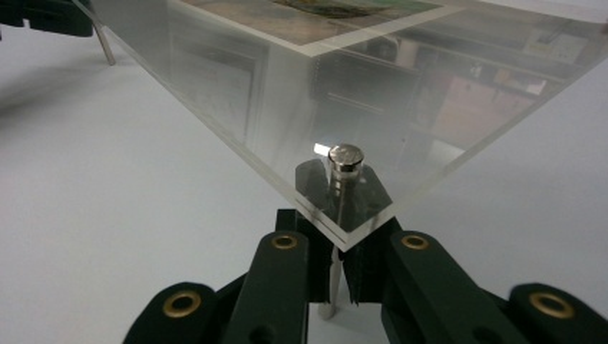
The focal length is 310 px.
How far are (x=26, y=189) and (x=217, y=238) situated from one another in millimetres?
136

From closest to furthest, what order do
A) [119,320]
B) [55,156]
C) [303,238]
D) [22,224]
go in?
[303,238]
[119,320]
[22,224]
[55,156]

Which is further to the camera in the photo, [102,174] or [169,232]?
[102,174]

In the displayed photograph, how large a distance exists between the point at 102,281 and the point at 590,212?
0.697 feet

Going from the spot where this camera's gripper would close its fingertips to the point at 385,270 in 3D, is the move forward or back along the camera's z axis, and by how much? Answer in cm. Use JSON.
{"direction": "back", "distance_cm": 3.8}

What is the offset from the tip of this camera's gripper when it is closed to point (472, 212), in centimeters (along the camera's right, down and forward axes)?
(6.7, 1.2, 2.7)

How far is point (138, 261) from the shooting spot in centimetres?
14.1

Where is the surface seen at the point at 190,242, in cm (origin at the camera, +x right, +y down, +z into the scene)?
(-5.2, 3.3, 14.4)

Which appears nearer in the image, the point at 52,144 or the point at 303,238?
the point at 303,238

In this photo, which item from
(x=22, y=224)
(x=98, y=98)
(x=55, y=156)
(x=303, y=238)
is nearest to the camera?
(x=303, y=238)

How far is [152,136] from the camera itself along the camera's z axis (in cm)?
20.8

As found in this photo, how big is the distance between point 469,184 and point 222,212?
121 millimetres

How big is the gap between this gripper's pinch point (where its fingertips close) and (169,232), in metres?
0.085

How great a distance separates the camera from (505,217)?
0.135 meters

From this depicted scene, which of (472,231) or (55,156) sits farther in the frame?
(55,156)

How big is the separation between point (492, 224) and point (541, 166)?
0.150 feet

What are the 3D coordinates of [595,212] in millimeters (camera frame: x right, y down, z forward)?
(123, 17, 131)

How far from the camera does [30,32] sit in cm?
40.6

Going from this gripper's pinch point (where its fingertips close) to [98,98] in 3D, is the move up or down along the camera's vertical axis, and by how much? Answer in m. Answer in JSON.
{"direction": "up", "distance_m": 0.067}

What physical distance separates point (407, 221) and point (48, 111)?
28.7cm

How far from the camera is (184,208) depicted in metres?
0.159

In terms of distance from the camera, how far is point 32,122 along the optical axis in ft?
0.793

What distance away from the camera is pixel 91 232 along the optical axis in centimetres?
15.6

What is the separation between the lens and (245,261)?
0.440 feet

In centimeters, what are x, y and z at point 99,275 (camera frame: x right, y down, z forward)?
(-9.1, 4.7, 13.9)

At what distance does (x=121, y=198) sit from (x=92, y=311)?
61 mm

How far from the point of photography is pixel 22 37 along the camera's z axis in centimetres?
39.4
